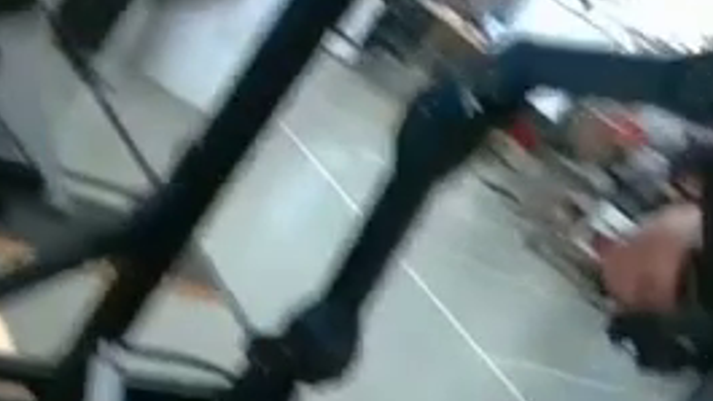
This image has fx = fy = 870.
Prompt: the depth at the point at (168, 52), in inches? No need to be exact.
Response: 162 in

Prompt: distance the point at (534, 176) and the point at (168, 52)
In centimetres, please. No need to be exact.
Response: 255 cm

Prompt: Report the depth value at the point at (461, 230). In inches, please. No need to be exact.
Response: 209 in

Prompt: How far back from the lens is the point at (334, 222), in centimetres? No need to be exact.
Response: 430 cm

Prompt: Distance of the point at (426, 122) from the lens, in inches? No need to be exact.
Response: 32 in

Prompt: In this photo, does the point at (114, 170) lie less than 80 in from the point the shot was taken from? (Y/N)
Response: N

